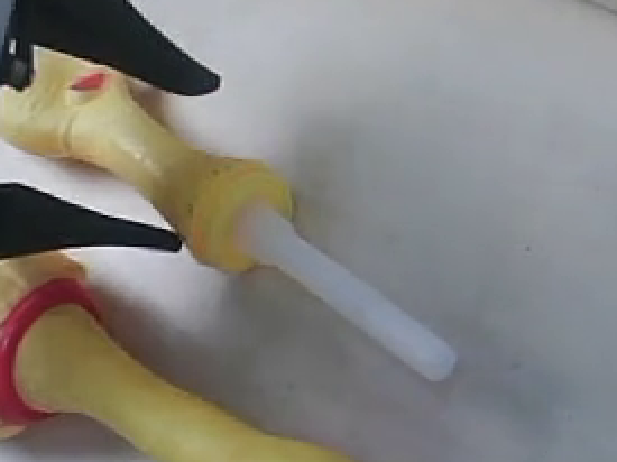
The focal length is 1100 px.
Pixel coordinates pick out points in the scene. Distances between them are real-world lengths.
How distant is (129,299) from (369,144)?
10.7cm

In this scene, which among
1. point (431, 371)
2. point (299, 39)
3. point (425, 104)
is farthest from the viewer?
point (299, 39)

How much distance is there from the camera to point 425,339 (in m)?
0.33

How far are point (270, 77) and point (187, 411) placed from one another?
0.485 ft

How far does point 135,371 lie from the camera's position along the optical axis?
357 mm

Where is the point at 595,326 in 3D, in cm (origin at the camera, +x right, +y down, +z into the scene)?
(8.7, 2.9, 34.5)

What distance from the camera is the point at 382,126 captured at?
40.1 cm

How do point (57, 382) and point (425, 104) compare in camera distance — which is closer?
point (57, 382)

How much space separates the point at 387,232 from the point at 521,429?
0.08m

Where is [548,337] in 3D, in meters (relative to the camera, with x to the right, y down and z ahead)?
(0.074, 0.033, 0.349)

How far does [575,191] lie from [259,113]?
12.5 cm

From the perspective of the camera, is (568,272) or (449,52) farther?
(449,52)

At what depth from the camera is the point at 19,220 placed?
1.027 ft

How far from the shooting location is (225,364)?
15.28 inches

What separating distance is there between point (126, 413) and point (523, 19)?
193mm

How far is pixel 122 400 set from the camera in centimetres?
34.7

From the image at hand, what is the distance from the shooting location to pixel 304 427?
368 mm

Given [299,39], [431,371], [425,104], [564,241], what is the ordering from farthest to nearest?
[299,39] → [425,104] → [564,241] → [431,371]

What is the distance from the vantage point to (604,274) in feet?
1.15

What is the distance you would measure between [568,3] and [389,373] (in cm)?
14.2

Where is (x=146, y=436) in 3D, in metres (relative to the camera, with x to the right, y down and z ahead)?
(-0.050, 0.064, 0.342)

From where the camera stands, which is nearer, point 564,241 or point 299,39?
point 564,241

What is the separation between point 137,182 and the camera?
1.327ft
